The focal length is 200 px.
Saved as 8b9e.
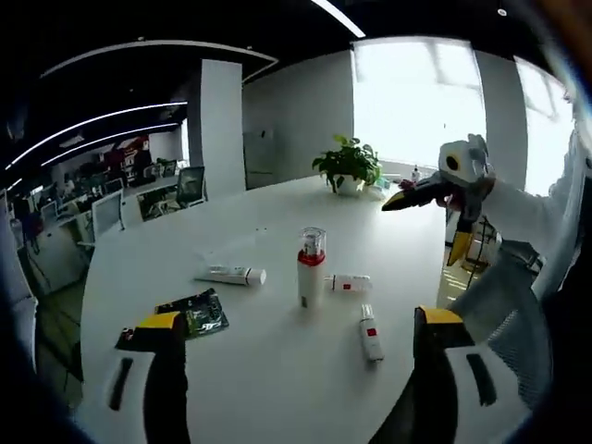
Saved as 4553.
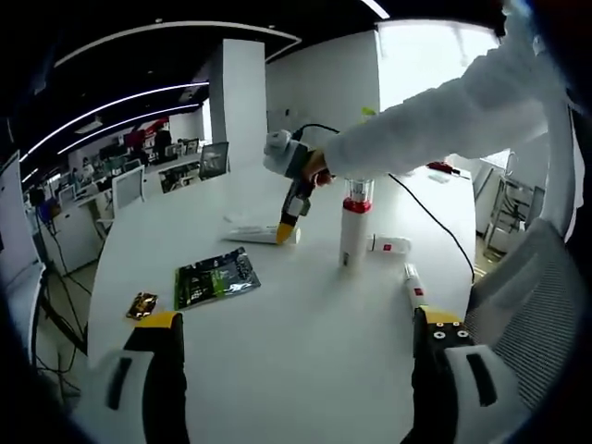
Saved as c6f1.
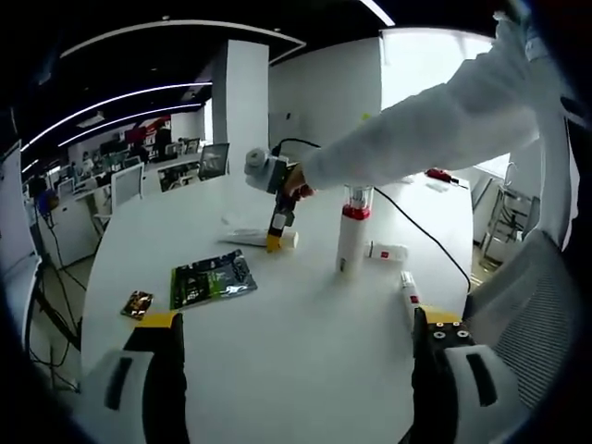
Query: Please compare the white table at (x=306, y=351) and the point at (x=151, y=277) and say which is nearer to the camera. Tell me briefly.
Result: The white table at (x=306, y=351), it seems.
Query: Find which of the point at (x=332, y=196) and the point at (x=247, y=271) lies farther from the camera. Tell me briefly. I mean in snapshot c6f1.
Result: The point at (x=332, y=196) lies farther out.
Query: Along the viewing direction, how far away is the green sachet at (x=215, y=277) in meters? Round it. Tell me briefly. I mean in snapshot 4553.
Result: Roughly 0.32 m from the viewpoint.
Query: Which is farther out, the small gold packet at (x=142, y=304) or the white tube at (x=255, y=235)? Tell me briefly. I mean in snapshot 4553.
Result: The white tube.
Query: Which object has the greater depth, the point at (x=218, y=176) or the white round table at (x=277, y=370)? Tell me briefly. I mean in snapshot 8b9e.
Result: Farther: the point at (x=218, y=176)
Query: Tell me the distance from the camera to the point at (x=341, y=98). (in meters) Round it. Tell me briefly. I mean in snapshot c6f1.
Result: I'd estimate 2.46 m.
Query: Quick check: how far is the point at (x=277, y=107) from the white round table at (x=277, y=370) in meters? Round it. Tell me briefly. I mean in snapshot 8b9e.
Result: I get 3.62 m.
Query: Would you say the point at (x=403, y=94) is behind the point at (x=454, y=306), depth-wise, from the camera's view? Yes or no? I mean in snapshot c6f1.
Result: yes
